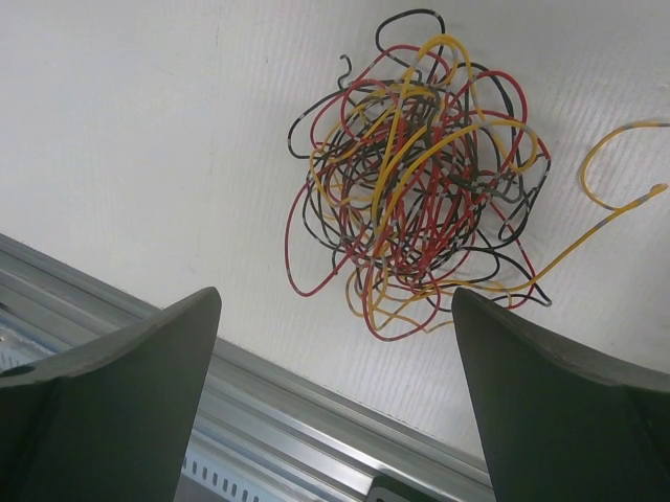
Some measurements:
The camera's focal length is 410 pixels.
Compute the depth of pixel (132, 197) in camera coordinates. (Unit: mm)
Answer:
~289 mm
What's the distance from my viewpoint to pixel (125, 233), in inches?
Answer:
~12.0 in
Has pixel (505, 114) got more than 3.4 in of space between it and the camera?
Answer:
Yes
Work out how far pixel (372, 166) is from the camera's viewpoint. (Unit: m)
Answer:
~0.199 m
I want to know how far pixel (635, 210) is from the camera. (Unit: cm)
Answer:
~18.5 cm
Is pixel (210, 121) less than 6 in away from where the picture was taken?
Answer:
No
